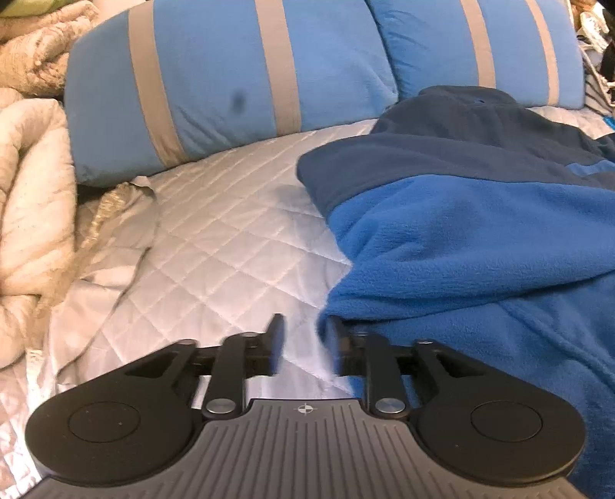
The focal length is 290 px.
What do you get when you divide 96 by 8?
twelve
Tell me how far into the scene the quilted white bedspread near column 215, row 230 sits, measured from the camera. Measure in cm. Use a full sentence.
The distance between the lens and the quilted white bedspread near column 215, row 230 is 30.3cm.
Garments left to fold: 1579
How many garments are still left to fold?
There are 1579 garments left to fold.
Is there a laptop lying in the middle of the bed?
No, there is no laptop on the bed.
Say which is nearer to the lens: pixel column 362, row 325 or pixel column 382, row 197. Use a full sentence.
Between pixel column 362, row 325 and pixel column 382, row 197, the lens is nearest to pixel column 362, row 325.
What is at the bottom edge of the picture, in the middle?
a black robotic gripper
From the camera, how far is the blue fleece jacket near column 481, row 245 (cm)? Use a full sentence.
The blue fleece jacket near column 481, row 245 appears at a camera distance of 15.4cm.
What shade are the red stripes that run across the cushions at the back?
The stripes on the cushions are beige or grey, not red.
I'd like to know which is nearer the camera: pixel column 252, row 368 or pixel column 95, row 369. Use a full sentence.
Comparing pixel column 252, row 368 and pixel column 95, row 369, the smaller distance from the camera belongs to pixel column 252, row 368.
